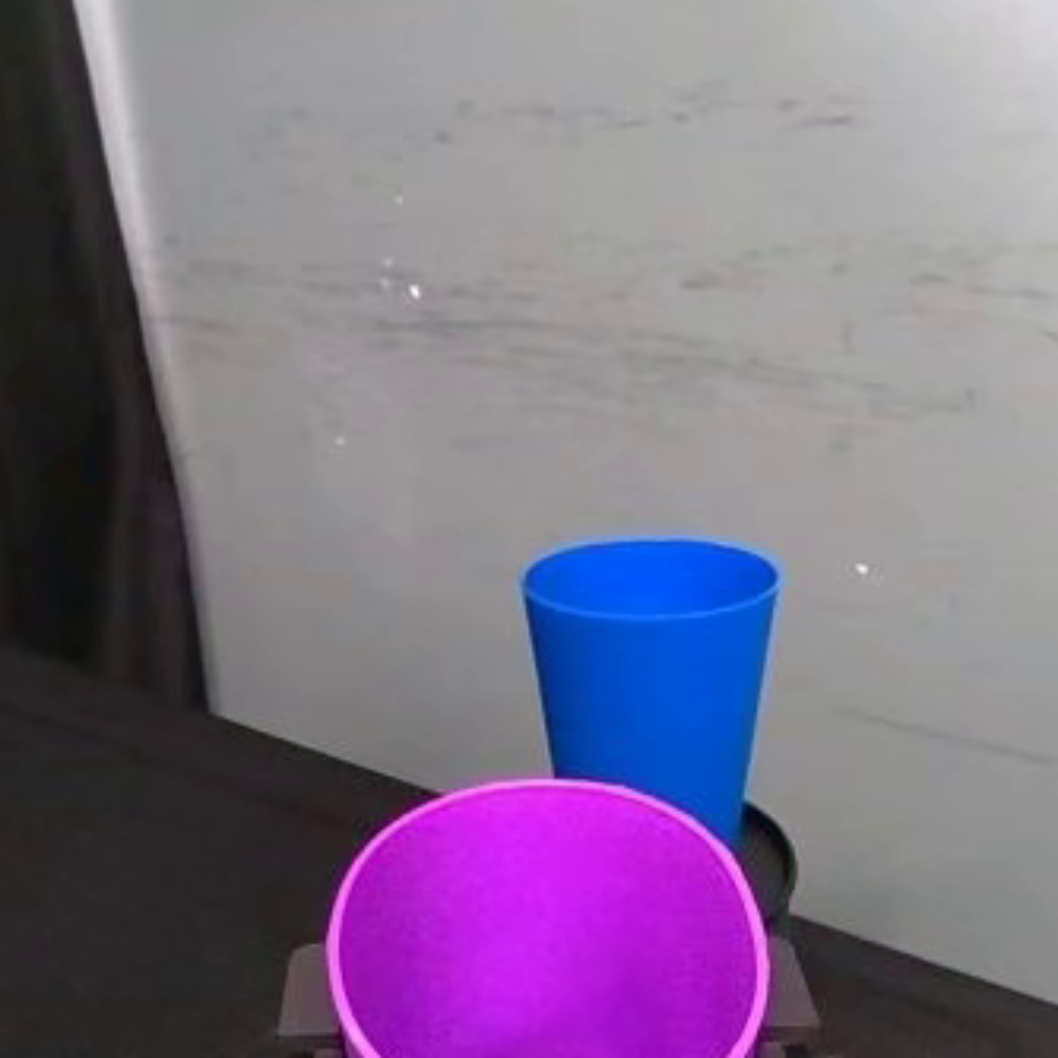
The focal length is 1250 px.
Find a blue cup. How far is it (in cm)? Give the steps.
Location: (650, 673)
Endpoints: (536, 660), (758, 696)
Size in the image = √((758 - 536)² + (696 - 660)²) = 225 px
Actual size ≈ 5.4 cm
Distance from the camera = focal length × actual size / size in the image = 1250 × 5.4 / 225 = 30.0 cm
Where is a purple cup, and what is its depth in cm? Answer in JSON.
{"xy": [546, 1015], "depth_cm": 17.7}
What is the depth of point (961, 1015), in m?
0.41
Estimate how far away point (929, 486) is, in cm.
65.7
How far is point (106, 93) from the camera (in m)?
0.97
